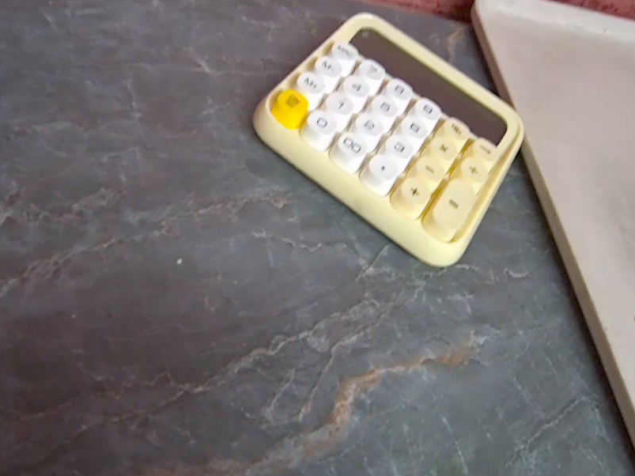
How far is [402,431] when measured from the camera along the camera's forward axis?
8.98 inches

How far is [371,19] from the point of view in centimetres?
33.2

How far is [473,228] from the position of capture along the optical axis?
280mm

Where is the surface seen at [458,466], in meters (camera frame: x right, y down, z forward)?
(0.057, 0.089, 0.229)

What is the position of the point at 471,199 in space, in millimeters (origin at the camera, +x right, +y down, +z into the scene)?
(76, -18, 277)

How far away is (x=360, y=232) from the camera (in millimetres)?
276

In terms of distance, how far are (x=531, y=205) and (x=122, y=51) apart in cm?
25.1

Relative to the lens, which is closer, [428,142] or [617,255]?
[428,142]

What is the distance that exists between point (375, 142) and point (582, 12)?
272mm

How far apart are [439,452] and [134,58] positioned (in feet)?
0.790

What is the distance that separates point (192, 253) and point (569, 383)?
0.189m

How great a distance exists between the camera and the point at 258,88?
1.009 ft

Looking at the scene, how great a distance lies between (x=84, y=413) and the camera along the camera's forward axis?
19.1cm

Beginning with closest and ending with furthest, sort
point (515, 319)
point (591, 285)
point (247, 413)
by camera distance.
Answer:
point (247, 413) < point (515, 319) < point (591, 285)

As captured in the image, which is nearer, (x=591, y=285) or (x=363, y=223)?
(x=363, y=223)

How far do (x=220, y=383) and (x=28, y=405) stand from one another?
71 mm

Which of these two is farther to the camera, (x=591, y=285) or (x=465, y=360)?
(x=591, y=285)

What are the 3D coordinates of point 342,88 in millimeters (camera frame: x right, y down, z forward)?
(12, -76, 293)

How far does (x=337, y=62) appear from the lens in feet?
0.981

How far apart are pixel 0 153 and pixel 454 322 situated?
225 mm

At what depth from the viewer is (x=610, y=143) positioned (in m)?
0.381

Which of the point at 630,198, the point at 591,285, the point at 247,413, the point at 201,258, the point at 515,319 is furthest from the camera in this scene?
the point at 630,198

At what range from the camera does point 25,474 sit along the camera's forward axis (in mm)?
175
